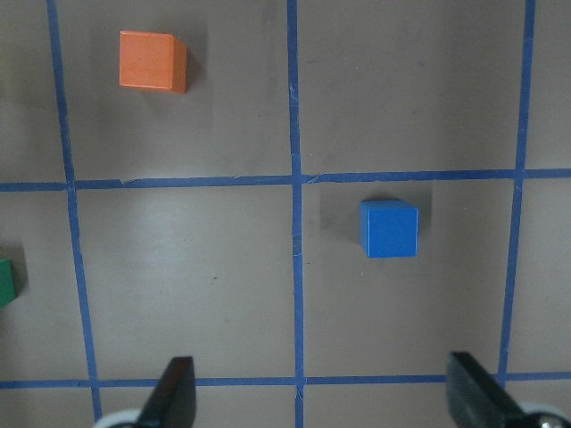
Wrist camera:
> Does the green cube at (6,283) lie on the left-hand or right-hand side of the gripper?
Left.
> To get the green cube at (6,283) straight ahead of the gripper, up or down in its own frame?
Down.
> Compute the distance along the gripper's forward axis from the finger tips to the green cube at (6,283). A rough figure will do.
Approx. 30 centimetres.
